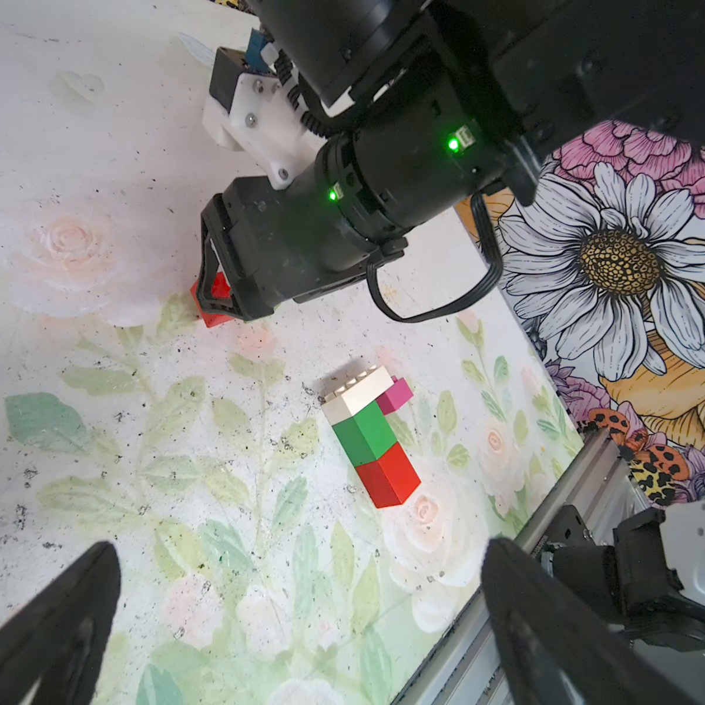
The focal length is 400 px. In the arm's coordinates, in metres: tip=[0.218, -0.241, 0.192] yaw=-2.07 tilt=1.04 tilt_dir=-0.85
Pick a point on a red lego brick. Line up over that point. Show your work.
Red lego brick: at (387, 476)
Spot straight below the gripper: (147, 562)
Error right in the picture: about 0.172 m
Error up in the picture: about 0.058 m
Picture right, in the arm's axes = (cos(yaw), sin(yaw)) = (cos(-2.07), sin(-2.07)) = (-0.479, -0.878)
Picture up, in the arm's axes = (-sin(yaw), cos(yaw)) = (0.878, -0.479)
Move = error right * picture right + error up * picture up = 0.172 * (-0.479, -0.878) + 0.058 * (0.878, -0.479) = (-0.031, -0.179) m
Goal = tip + move = (0.218, -0.241) + (-0.031, -0.179) = (0.187, -0.420) m
Length of the move = sqrt((-0.031)^2 + (-0.179)^2) = 0.182 m
Lined up before moving (within 0.02 m)? 0.182 >= 0.02, so no
